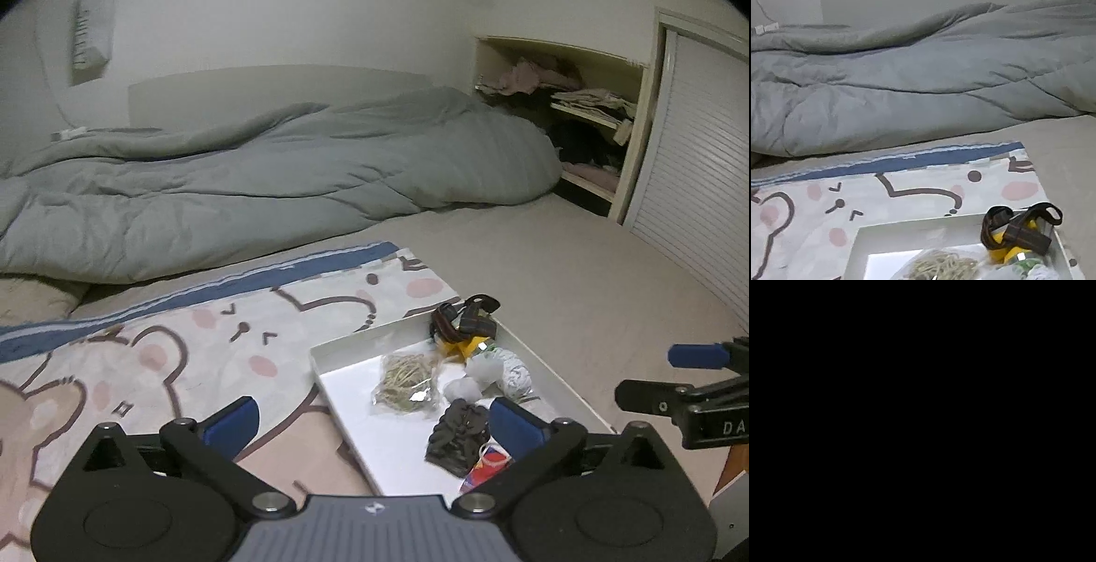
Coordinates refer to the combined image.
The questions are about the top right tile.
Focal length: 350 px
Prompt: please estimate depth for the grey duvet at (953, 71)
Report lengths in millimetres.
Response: The grey duvet at (953, 71) sits about 838 millimetres away.

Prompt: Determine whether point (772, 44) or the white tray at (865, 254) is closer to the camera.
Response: It looks like the white tray at (865, 254) is nearer.

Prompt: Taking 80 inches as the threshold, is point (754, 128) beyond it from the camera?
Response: No

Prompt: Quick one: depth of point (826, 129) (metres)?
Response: I'd say 0.817 metres.

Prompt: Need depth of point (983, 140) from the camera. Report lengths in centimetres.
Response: The depth is 77.4 centimetres.

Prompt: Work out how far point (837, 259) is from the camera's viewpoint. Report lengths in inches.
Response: Maybe 19.5 inches.

